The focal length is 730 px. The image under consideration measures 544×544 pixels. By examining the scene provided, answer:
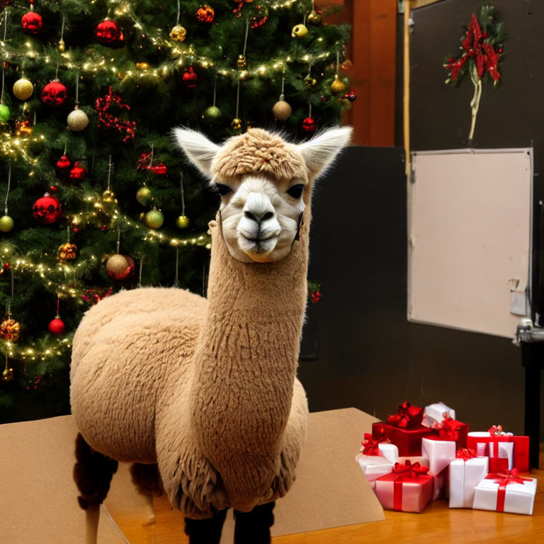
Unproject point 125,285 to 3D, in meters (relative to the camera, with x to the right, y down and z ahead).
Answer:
(-0.63, 0.06, 3.11)

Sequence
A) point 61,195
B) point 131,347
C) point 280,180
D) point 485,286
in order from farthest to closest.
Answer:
point 485,286 > point 61,195 > point 131,347 > point 280,180

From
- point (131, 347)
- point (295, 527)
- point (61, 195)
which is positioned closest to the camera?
point (131, 347)

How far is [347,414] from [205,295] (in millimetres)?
880

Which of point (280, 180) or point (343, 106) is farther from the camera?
point (343, 106)

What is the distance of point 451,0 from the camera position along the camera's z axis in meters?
3.59

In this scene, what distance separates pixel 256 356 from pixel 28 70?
208 cm

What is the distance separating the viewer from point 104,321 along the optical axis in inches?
79.4

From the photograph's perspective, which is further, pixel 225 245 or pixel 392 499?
pixel 392 499

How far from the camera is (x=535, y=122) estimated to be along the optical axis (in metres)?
3.33

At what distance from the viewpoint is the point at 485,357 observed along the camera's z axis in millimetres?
3592

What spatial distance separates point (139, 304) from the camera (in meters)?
2.03

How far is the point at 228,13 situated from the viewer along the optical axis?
324cm

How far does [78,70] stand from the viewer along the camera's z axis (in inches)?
116

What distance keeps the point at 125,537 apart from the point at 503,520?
55.1 inches

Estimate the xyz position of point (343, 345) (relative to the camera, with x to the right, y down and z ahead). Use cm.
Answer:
(37, 37, 371)

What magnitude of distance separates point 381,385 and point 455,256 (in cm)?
79

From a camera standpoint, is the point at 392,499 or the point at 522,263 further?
the point at 522,263

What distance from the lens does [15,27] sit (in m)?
3.02

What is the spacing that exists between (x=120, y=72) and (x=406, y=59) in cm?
159

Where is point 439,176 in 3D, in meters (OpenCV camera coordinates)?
(0.87, -0.49, 3.76)

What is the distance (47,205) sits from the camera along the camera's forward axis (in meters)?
2.86

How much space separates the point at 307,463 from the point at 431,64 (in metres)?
2.21
